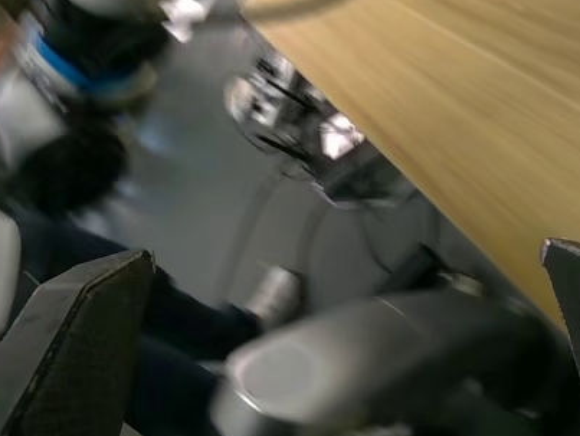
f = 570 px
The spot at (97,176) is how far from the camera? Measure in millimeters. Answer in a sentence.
The camera is separated from the spot at (97,176) by 328 millimeters.
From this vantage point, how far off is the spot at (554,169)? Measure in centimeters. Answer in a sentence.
Seen from the camera, the spot at (554,169) lies at a depth of 30.2 centimeters.
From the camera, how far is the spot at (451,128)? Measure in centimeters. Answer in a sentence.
From where the picture was taken, the spot at (451,128) is about 35.4 centimeters away.
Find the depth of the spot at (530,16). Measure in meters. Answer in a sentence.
The range from the camera to the spot at (530,16) is 0.350 meters.
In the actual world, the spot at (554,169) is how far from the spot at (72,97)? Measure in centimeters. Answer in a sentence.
The spot at (72,97) lies at a distance from the spot at (554,169) of about 25.9 centimeters.
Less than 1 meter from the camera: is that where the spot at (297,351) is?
yes
